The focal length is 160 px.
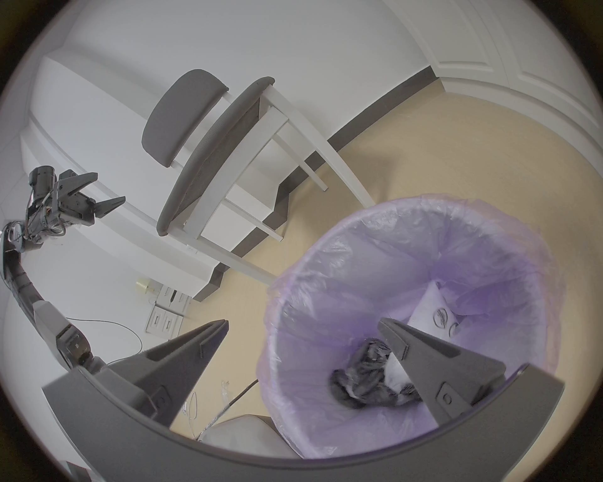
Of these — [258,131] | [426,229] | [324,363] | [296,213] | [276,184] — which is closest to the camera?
[426,229]

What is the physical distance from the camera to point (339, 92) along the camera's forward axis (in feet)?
2.08

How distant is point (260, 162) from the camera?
90.8 cm

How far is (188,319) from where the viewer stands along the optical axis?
4.972 ft

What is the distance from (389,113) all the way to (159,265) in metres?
1.85

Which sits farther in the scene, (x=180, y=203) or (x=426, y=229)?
(x=180, y=203)

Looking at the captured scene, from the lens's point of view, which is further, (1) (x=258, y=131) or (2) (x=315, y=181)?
(2) (x=315, y=181)

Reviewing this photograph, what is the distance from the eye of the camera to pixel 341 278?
176 mm

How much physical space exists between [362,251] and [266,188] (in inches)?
33.30

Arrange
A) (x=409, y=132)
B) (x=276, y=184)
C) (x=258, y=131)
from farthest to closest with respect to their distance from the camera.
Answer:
(x=276, y=184), (x=409, y=132), (x=258, y=131)

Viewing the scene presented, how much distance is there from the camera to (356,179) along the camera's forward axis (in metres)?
0.36

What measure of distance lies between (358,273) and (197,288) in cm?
145.5

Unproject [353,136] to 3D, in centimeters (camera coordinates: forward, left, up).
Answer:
(79.5, -29.5, 59.2)

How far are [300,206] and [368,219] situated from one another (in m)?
0.71

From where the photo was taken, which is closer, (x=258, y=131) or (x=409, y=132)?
(x=258, y=131)

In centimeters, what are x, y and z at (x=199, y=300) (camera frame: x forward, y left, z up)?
(139.9, 100.7, -58.4)

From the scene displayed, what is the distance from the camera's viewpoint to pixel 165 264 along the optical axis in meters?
1.01

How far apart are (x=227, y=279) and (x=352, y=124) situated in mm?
1286

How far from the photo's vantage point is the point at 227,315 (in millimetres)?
830

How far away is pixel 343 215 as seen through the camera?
0.56 metres

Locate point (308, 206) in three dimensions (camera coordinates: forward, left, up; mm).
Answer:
(781, -36, 170)

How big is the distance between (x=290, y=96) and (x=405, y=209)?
34.92 inches

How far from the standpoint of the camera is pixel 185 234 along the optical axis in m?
0.30
